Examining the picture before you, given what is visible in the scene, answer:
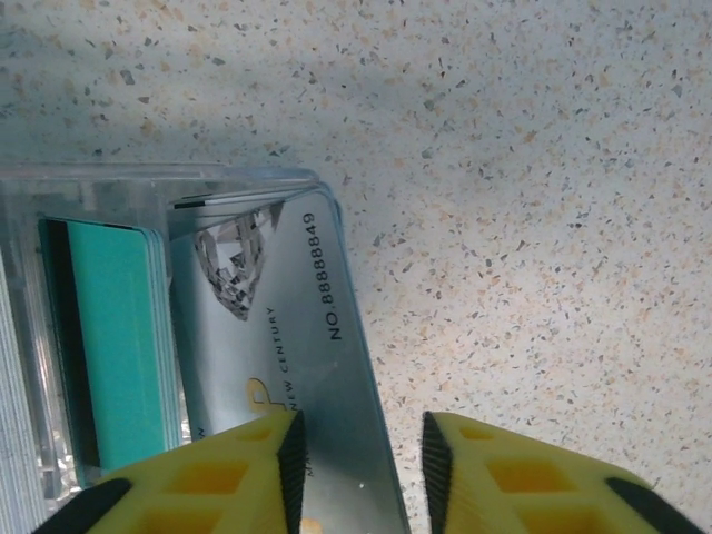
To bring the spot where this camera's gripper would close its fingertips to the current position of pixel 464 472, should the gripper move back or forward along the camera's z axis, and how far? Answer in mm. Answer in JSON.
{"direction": "back", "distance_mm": 29}

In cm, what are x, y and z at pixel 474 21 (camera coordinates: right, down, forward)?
(4.2, -9.0, 15.6)

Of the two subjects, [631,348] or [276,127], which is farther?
[631,348]

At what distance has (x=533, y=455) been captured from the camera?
7.0cm

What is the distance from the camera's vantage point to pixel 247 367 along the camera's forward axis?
0.105 meters

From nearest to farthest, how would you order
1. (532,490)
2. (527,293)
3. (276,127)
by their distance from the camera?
(532,490)
(276,127)
(527,293)

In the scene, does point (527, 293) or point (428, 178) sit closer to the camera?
point (428, 178)

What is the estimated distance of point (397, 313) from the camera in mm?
173

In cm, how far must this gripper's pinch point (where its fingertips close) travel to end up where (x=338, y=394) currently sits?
1.0

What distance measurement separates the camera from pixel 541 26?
0.162 m

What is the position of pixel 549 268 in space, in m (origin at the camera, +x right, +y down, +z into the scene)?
(0.081, -0.001, 0.185)

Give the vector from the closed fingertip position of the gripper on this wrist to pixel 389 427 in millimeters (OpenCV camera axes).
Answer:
(12, 31, 91)

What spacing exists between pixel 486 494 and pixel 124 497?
0.049m

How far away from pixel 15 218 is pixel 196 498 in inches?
4.78

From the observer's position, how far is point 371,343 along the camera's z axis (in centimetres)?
17.3

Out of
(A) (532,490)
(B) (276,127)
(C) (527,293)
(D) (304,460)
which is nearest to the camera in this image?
(A) (532,490)

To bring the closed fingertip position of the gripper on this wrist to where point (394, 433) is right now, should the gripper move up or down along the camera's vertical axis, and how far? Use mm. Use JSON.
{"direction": "down", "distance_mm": 34}

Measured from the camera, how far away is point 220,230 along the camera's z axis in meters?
0.099

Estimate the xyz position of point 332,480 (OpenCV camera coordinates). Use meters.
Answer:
(-0.006, 0.049, 0.102)

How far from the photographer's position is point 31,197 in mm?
134

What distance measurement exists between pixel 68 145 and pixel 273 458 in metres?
0.123

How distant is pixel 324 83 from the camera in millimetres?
149

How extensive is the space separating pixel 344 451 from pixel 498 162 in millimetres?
124

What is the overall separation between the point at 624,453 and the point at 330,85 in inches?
8.80

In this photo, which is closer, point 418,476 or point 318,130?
point 318,130

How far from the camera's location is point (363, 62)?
0.493 feet
